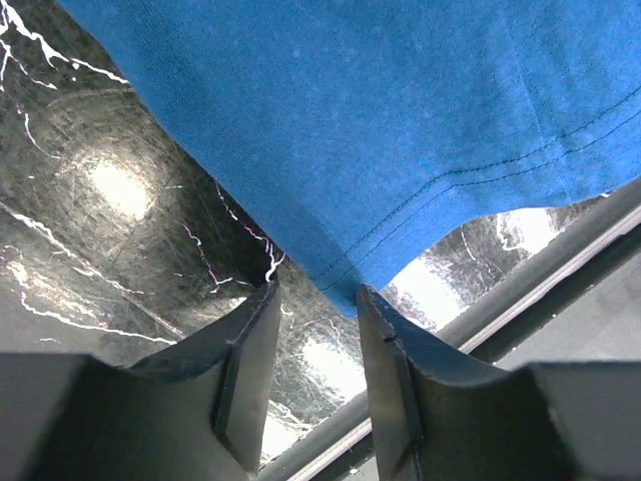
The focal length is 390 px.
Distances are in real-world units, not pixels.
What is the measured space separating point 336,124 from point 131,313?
0.098 metres

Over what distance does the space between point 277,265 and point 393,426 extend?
0.074m

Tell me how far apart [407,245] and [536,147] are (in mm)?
55

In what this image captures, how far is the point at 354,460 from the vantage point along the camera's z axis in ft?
0.696

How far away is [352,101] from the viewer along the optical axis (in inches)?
4.88

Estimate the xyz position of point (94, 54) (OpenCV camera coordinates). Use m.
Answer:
(-0.062, -0.052, 0.106)

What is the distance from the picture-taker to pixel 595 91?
111 millimetres

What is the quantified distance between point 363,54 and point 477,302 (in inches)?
5.15

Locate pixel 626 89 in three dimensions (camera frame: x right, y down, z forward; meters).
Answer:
(0.087, -0.044, 0.111)

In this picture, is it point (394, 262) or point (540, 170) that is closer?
point (540, 170)

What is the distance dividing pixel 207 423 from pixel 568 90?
0.127 metres

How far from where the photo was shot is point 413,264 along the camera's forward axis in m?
0.164

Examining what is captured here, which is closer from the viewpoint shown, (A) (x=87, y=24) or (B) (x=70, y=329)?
(A) (x=87, y=24)

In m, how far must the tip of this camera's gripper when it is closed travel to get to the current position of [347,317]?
0.019

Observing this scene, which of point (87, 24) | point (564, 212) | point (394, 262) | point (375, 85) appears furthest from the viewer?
point (564, 212)

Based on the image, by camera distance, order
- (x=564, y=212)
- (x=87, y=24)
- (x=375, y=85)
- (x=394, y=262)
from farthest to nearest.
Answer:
(x=564, y=212) → (x=394, y=262) → (x=375, y=85) → (x=87, y=24)

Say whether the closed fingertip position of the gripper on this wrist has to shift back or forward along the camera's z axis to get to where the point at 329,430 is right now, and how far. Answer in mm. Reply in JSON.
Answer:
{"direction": "forward", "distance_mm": 52}

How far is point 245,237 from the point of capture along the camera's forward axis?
0.140 metres

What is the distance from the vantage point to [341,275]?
0.147m

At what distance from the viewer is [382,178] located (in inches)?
5.46

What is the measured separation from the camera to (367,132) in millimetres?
130

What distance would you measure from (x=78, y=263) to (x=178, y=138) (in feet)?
0.179

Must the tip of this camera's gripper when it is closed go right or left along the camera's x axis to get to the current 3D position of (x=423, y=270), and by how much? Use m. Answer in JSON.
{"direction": "right", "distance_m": 0.045}

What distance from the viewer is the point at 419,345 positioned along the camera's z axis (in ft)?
0.288

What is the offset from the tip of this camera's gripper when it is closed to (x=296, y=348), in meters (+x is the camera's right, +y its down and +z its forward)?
(-0.009, 0.025, 0.018)

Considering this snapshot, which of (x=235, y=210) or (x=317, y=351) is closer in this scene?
(x=235, y=210)

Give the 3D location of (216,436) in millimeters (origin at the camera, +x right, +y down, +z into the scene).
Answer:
(-21, 38, 76)
